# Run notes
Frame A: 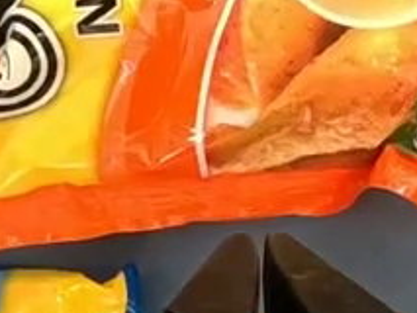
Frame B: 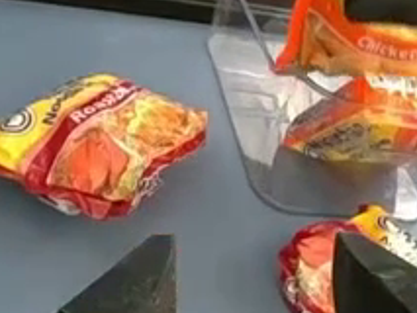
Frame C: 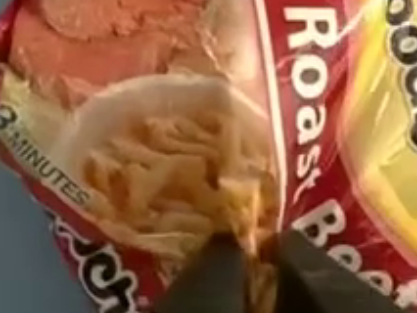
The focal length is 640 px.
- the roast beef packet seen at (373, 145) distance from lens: 0.107 m.
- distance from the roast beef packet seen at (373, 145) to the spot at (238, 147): 0.025 m.
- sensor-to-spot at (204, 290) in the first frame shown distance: 0.081 m.
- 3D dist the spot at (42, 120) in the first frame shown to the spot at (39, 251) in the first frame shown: 0.054 m.
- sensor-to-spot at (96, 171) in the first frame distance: 0.133 m.
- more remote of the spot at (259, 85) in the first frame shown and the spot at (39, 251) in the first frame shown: The spot at (39, 251) in the first frame shown.
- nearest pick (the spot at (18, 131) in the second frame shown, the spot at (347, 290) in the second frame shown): The spot at (347, 290) in the second frame shown.
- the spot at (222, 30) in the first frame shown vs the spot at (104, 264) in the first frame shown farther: The spot at (104, 264) in the first frame shown.
